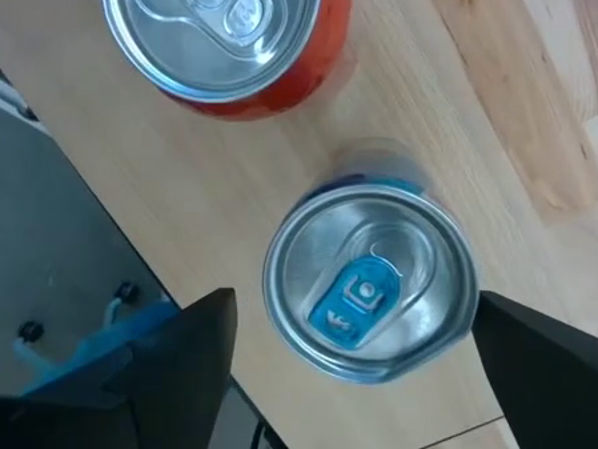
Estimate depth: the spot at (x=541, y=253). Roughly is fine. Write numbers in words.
twenty-seven centimetres
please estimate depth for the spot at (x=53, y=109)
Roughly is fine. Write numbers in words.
twenty-five centimetres
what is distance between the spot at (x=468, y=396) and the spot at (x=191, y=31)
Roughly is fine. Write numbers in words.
twenty-five centimetres
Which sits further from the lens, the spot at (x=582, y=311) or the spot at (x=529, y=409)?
the spot at (x=582, y=311)
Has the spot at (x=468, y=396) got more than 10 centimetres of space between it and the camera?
yes
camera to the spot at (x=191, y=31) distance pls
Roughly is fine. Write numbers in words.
ten centimetres
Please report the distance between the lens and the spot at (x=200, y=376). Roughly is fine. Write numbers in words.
eight centimetres
